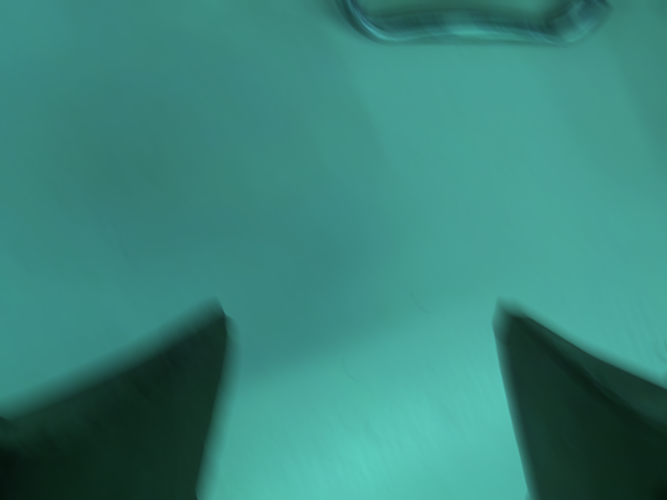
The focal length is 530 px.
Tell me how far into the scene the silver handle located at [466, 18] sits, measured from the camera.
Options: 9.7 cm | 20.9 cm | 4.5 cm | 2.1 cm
20.9 cm
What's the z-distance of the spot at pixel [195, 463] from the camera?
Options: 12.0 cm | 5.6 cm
12.0 cm
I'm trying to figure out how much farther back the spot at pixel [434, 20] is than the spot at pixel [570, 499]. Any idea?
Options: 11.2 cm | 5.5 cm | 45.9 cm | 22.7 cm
11.2 cm
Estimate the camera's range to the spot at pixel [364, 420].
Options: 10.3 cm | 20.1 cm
20.1 cm
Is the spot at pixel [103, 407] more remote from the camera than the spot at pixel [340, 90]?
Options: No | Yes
No
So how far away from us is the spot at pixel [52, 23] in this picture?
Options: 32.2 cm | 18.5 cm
18.5 cm
